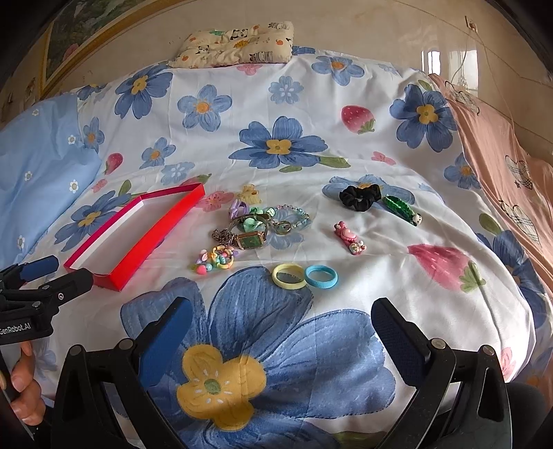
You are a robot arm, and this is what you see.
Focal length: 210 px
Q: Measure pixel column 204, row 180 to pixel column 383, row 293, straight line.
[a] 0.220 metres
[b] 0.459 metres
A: [b]
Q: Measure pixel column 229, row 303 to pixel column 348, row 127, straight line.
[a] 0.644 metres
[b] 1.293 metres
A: [a]
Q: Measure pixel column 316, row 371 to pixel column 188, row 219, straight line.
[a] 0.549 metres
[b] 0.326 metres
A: [b]
